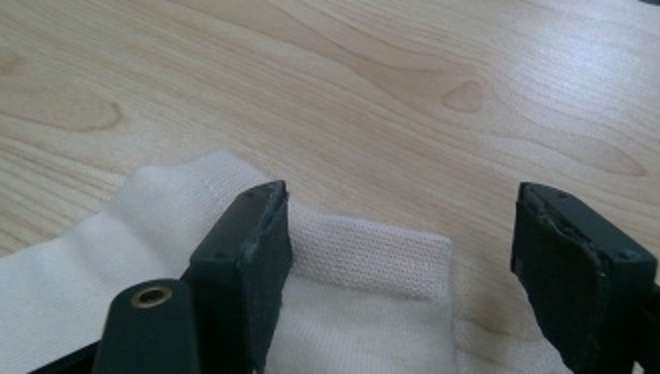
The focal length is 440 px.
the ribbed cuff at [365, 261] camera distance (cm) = 11.1
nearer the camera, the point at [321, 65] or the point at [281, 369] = point at [281, 369]
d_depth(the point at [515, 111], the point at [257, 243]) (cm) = 6.0
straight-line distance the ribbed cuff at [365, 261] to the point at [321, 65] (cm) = 6.8
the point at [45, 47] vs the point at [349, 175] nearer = point at [349, 175]
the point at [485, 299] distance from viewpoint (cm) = 10.5
